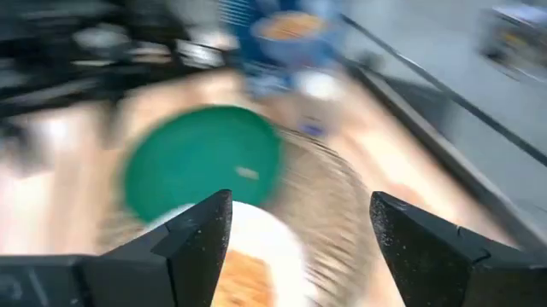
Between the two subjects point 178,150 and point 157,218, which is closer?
point 157,218

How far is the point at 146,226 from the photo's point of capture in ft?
1.182

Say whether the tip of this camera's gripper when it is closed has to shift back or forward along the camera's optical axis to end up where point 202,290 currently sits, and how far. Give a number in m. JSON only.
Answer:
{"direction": "back", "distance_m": 0.034}

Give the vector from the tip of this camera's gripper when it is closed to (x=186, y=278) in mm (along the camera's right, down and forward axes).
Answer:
(-32, 11, -44)

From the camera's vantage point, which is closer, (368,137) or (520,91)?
(368,137)

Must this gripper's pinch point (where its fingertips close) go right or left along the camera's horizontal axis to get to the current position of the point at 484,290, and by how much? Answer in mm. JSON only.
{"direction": "right", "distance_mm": 31}

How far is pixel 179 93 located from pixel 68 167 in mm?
265

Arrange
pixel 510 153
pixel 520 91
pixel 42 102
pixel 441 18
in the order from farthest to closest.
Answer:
pixel 441 18 > pixel 520 91 > pixel 510 153 > pixel 42 102

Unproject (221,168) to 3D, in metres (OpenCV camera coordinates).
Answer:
(-0.091, 0.023, 0.460)

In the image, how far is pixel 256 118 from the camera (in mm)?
496

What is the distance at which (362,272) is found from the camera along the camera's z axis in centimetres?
34.2

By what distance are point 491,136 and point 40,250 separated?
2218mm

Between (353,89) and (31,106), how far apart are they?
55.7 centimetres

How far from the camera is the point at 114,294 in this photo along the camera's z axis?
4.0cm

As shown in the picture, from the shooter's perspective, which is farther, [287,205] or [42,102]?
[287,205]

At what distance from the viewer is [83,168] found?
19.20 inches

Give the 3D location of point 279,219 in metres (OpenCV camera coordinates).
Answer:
(0.005, 0.095, 0.401)

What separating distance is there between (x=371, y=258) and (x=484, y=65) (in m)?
2.721

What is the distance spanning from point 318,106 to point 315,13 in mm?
200

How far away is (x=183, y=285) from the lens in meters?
0.063

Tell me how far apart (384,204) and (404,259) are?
0.018 m

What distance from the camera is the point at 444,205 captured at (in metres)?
0.411

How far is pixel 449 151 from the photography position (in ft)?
1.522

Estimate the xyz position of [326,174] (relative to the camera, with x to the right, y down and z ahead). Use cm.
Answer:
(8.3, 3.3, 45.2)

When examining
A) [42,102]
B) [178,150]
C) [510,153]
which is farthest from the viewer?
[510,153]

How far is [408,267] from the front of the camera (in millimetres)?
80

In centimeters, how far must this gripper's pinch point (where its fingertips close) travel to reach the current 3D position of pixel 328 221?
30.2
